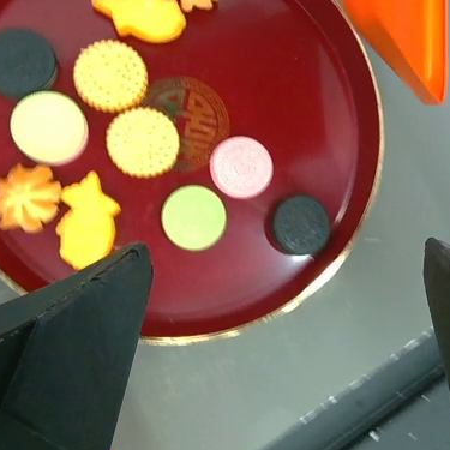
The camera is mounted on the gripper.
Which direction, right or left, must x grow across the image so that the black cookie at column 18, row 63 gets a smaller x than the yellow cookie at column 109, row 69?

Right

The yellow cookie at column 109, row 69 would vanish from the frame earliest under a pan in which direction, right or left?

Right

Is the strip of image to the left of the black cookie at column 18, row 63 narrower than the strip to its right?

Yes

